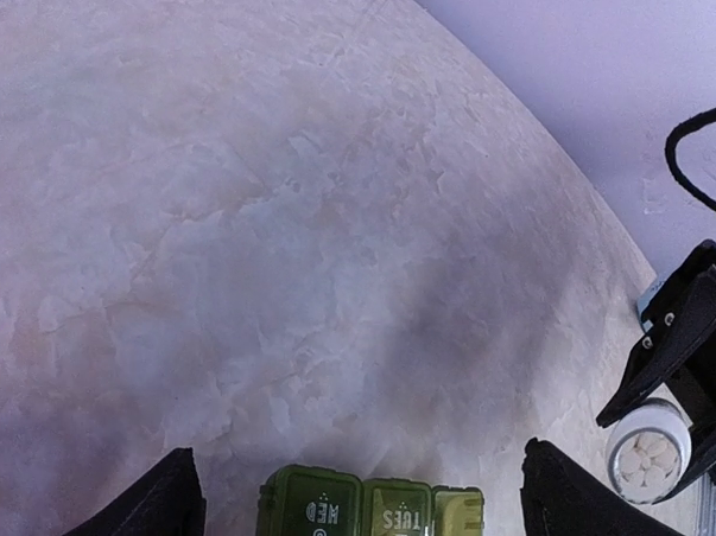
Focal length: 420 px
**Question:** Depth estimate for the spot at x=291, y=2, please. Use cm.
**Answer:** 31.1 cm

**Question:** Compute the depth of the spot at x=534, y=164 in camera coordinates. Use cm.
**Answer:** 40.1 cm

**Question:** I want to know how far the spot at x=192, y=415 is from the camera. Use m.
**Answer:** 0.129 m

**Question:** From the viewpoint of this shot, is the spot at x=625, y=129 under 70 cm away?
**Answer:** Yes

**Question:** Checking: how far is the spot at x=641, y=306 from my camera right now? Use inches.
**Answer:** 14.8 in

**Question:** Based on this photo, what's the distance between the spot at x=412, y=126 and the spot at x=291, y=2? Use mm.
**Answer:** 159 mm

